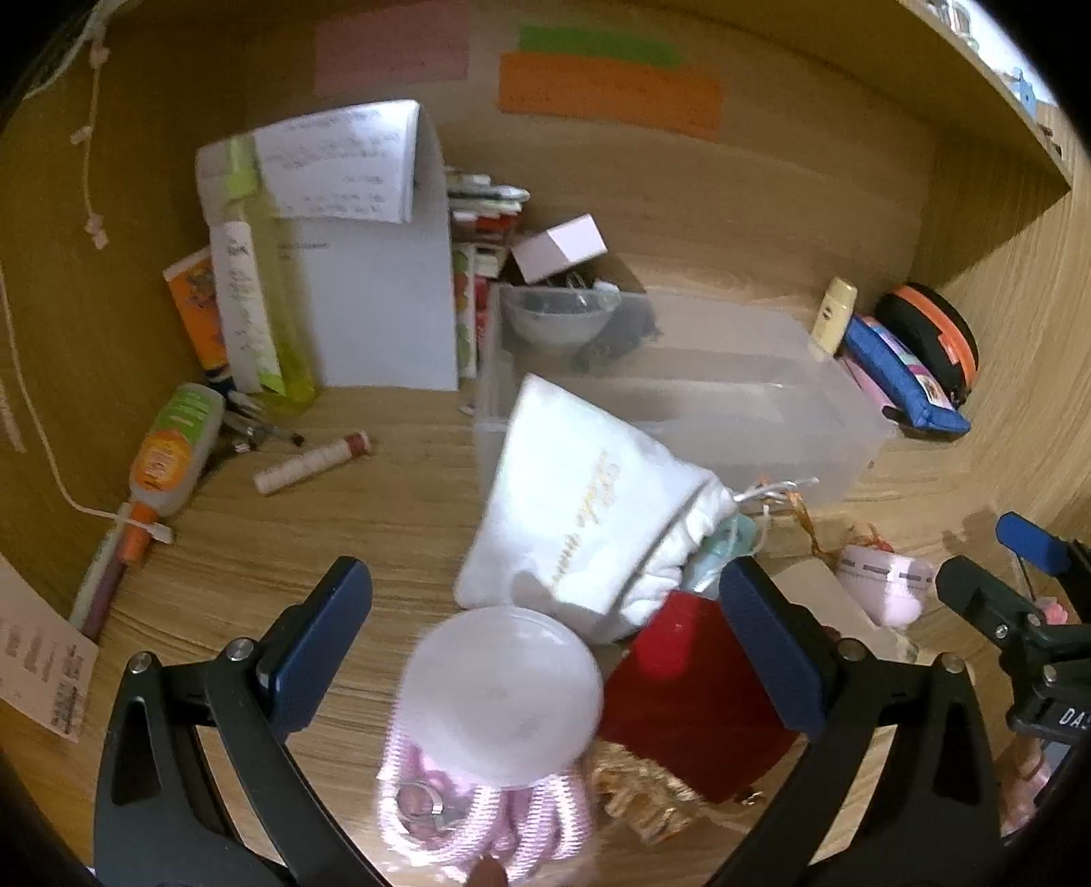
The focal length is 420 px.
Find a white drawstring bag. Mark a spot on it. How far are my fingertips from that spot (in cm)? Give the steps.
Where the fingertips would meet: pixel (545, 552), depth ~ 13.1 cm
White drawstring bag: pixel (580, 519), depth ~ 15.9 cm
Forward = object depth - fingertip depth = 15.9 - 13.1 = 2.8 cm
Right of the fingertips ~ 1.3 cm
Down from the fingertips ~ -0.5 cm
Straight-line distance = sqrt(forward**2 + right**2 + down**2) = sqrt(2.8**2 + 1.3**2 + (-0.5)**2) = 3.1 cm
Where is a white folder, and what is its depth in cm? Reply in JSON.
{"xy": [382, 287], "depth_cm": 26.4}
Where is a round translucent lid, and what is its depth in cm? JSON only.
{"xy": [502, 690], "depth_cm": 11.7}
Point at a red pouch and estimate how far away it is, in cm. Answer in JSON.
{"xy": [696, 710], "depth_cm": 11.5}
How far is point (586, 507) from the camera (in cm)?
15.8
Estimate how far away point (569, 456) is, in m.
0.160
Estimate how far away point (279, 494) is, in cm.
23.0
